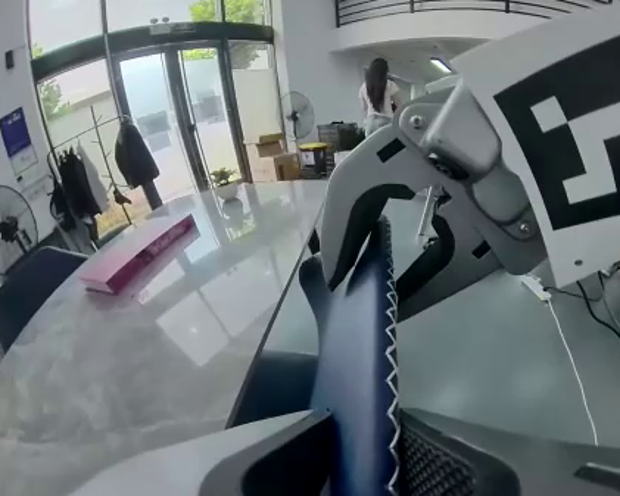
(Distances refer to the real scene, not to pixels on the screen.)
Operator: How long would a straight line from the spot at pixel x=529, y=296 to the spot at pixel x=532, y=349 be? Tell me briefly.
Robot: Roughly 46.7 cm.
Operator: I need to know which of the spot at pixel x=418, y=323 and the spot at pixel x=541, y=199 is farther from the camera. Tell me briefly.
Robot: My answer is the spot at pixel x=418, y=323.
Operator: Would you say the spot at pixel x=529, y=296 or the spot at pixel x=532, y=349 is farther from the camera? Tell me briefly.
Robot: The spot at pixel x=529, y=296 is farther.
